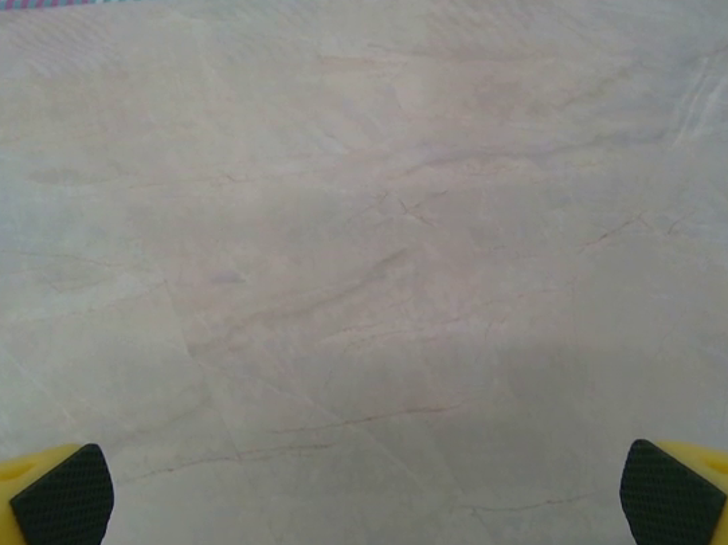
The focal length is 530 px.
Q: Tell me the distance from the viewpoint to the spot at pixel (163, 467). In m, please. Reply in plain English.
A: Around 0.172 m.
Q: I'm trying to figure out if the spot at pixel (163, 281) or the spot at pixel (384, 478) is closer to the camera. Which? Reply in plain English.
A: Should be the spot at pixel (384, 478).
Q: What distance is there between the spot at pixel (635, 474) and the spot at pixel (454, 210) (m)? Reply in plain English.
A: They're about 0.157 m apart.
Q: Camera-to-spot at pixel (454, 210) range (m)? Reply in plain English.
A: Maybe 0.234 m.
Q: Which sits in front relative to the camera, the spot at pixel (434, 189) or the spot at pixel (635, 474)? Reply in plain English.
A: The spot at pixel (635, 474) is the nearer one.
Q: Tell me the distance from the viewpoint to the spot at pixel (101, 71). In m, please. Reply in plain English.
A: Around 0.316 m.
Q: Work out how far the spot at pixel (434, 189) is from the spot at pixel (101, 71). In m, please. Reply in plain English.
A: About 0.222 m.
